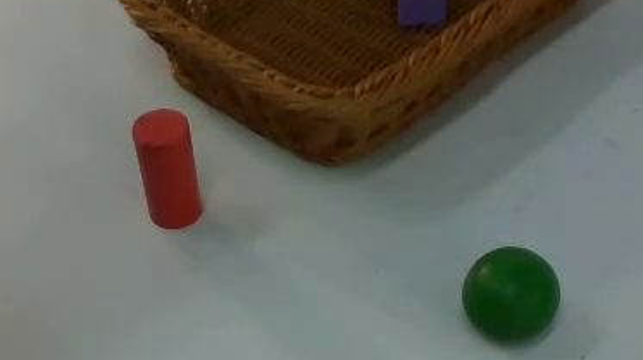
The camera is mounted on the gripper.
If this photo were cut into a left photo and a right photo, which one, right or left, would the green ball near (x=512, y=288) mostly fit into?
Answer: right
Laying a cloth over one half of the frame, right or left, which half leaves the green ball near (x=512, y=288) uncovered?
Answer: left
